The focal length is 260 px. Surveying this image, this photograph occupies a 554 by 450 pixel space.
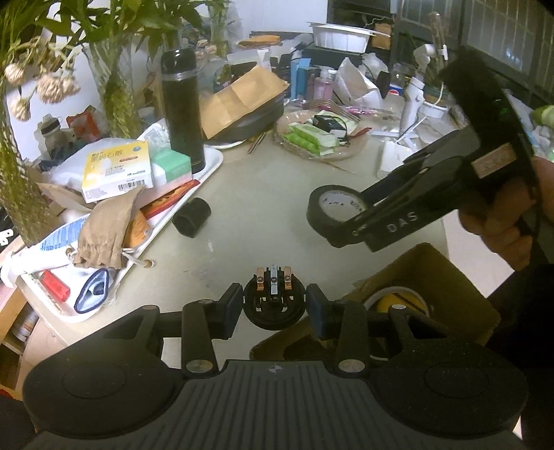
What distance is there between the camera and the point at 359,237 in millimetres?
178

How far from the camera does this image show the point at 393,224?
0.156 metres

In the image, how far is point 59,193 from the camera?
0.293m

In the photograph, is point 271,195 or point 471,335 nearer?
point 471,335

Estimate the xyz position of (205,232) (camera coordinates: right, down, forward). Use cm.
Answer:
(-10.3, 0.3, 37.6)

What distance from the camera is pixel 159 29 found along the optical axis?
13.67 inches

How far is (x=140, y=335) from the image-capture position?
0.072 m

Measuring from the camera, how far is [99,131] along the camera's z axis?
613 mm

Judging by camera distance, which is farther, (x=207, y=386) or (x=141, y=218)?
(x=141, y=218)

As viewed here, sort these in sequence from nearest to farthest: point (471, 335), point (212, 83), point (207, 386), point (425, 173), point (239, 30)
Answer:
1. point (207, 386)
2. point (425, 173)
3. point (471, 335)
4. point (212, 83)
5. point (239, 30)

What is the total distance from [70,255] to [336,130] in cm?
56.2

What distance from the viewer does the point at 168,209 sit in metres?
0.395

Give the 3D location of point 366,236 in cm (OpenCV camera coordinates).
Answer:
(6.4, 0.4, 17.1)

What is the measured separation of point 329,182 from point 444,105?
1.519 meters

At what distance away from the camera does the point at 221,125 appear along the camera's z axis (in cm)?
47.7

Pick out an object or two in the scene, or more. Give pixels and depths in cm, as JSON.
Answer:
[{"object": "open cardboard box", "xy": [432, 273], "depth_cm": 26.3}]

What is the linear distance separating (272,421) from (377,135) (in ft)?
2.334

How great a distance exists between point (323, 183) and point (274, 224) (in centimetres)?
14.4
